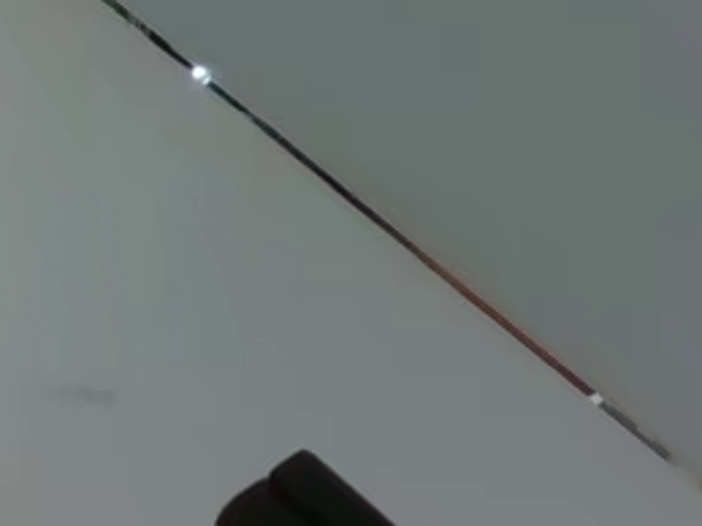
So how far away from us is the surface at (39, 239) in this picture? 0.820 m
How far off is the surface at (55, 101) from whoever took this picture? 0.842 m
If I'm looking through this camera, how far away is the surface at (586, 231)? 0.726 m
Out of the surface at (529, 104) and the surface at (14, 1), which one is the farther away? The surface at (14, 1)
Depth estimate for the surface at (226, 359), please. 0.813 m
how far away is the surface at (529, 104) from the surface at (14, 1) 0.313 m
